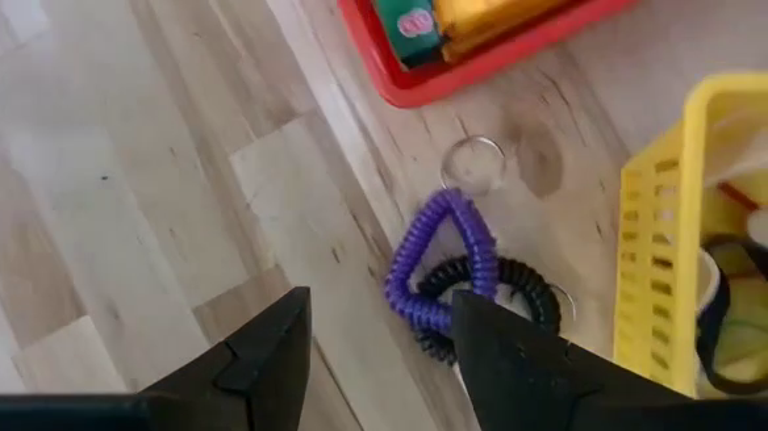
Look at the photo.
Question: Would panning the wrist camera slightly left bring the yellow basket at [725, 113] nearer the image centre?
Answer: no

Question: For a grab at the centre of this view, which way should the robot correct to get the yellow basket at [725, 113], left or right?
Answer: right

